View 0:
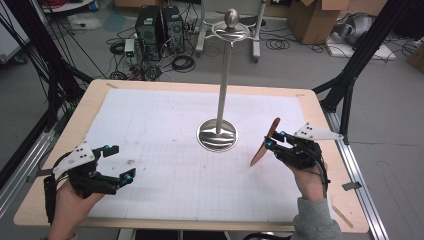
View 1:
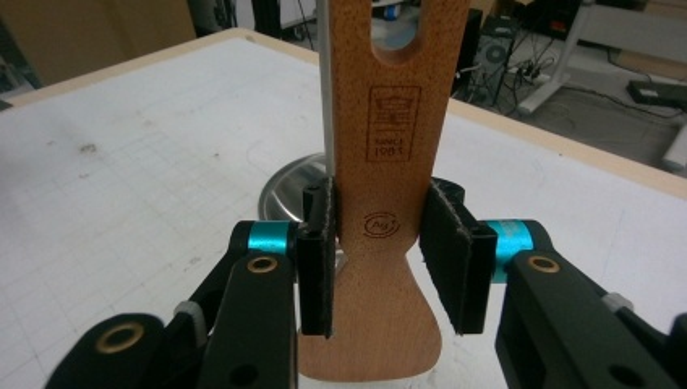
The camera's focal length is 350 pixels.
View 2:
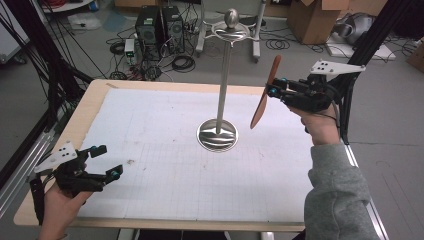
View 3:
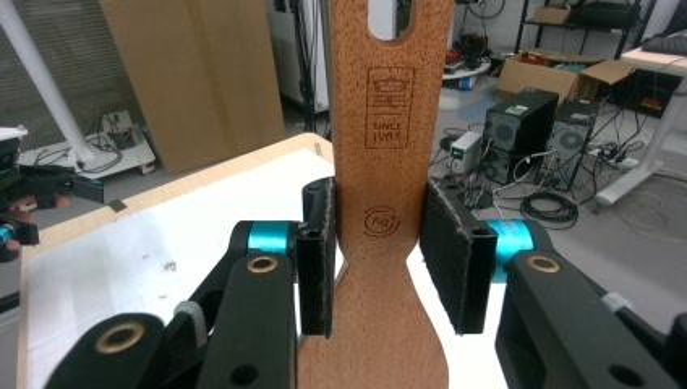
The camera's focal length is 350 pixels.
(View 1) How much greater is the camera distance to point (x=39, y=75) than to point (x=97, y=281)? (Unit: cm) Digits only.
129.3

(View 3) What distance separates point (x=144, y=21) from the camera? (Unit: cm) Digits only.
161.9

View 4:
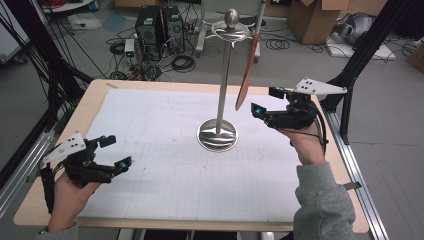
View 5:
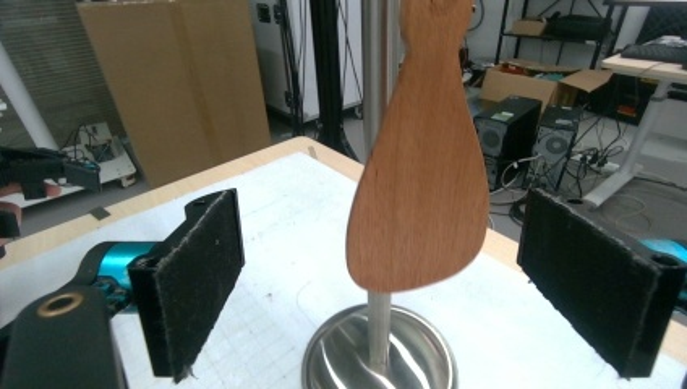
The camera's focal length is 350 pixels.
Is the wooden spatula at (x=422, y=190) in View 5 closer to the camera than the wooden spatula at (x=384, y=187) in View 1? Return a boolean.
False

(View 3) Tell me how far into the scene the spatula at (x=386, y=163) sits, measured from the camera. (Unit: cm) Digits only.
8.6

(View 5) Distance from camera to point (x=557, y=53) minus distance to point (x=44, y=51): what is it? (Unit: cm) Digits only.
68.0

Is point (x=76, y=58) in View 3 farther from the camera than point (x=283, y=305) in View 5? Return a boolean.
True

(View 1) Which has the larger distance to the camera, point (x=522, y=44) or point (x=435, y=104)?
point (x=522, y=44)

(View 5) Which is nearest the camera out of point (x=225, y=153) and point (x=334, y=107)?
point (x=334, y=107)

